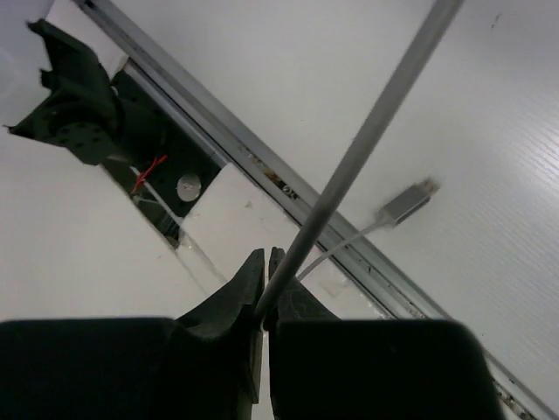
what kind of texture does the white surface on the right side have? faint fine lines
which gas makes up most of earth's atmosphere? nitrogen
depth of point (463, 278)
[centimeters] 25.6 cm.
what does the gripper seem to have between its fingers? a long thin grey rod
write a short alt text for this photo a black gripper over a white surface with a metal rail, a usb-style plug on a cable and a black device.
